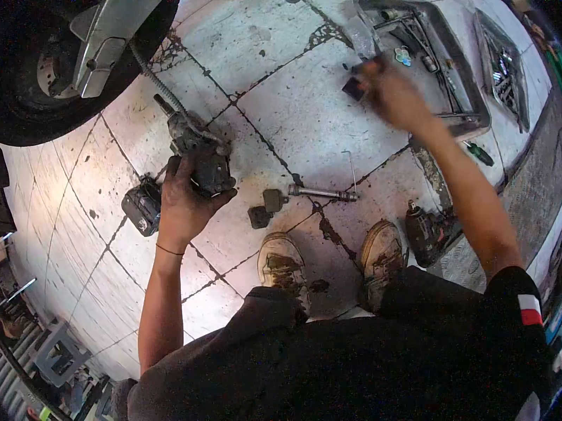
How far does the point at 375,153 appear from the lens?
42.8 centimetres

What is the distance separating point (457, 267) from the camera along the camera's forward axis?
0.461m

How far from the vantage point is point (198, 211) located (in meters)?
0.302

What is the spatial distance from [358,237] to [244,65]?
47.0 centimetres

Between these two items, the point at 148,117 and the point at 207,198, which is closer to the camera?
the point at 207,198

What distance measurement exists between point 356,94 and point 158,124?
0.455 metres

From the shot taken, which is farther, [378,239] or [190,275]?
[190,275]

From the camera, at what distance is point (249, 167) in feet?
1.487

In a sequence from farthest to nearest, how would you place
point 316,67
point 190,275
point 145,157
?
point 190,275 → point 145,157 → point 316,67

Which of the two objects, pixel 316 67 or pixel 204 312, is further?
pixel 204 312

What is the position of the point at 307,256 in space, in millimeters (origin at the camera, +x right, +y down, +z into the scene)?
(64, 109, 504)

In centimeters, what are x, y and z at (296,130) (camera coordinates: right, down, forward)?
(3.4, -16.8, 42.8)

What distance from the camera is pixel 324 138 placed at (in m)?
0.431

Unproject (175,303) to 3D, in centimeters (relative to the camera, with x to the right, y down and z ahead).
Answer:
(-16.0, 14.0, 27.8)

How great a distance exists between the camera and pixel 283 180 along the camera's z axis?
1.498ft

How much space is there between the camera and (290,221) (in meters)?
0.480

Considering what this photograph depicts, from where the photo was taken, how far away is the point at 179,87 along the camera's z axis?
0.407 meters

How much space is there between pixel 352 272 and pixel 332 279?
5.3 cm

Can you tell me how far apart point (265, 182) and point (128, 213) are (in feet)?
1.083

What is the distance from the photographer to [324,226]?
482 millimetres

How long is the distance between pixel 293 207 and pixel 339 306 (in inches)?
12.24

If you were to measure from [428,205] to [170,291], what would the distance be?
573 millimetres

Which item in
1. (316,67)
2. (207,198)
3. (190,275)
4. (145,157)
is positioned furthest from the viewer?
(190,275)
